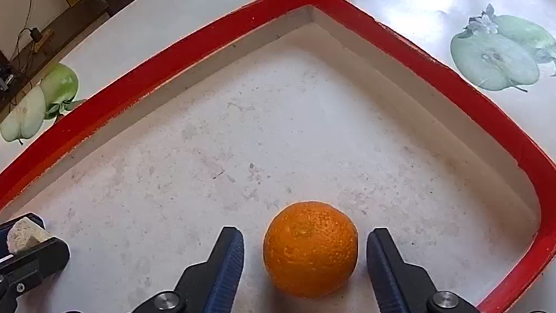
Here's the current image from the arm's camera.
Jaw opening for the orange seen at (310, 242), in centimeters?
3.2 cm
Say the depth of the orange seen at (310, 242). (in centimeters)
10.7 cm
